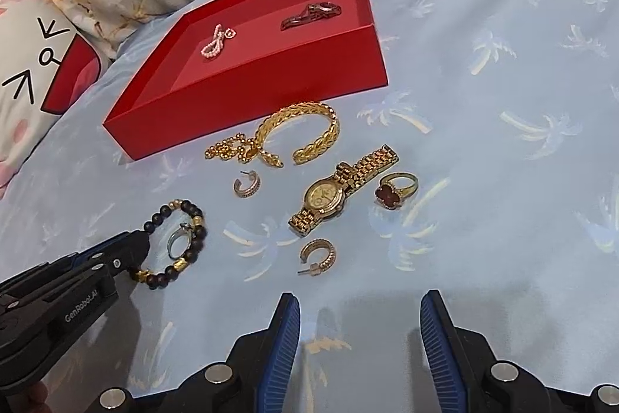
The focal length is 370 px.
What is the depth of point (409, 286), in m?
0.158
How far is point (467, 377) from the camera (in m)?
0.073
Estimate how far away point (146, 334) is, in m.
0.175
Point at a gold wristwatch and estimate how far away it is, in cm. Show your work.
Location: (326, 196)
Endpoints: (291, 228), (386, 145)
Size in pixels = sqrt((386 - 291)^2 + (228 - 145)^2) = 126 px
True size ≈ 7.2 cm
Depth = focal length * true size / size in pixels = 370 * 7.2 / 126 = 21.1 cm
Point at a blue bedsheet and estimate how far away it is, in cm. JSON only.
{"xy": [611, 132], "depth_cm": 17.7}
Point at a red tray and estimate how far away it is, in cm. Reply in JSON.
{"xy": [181, 94], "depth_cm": 24.1}
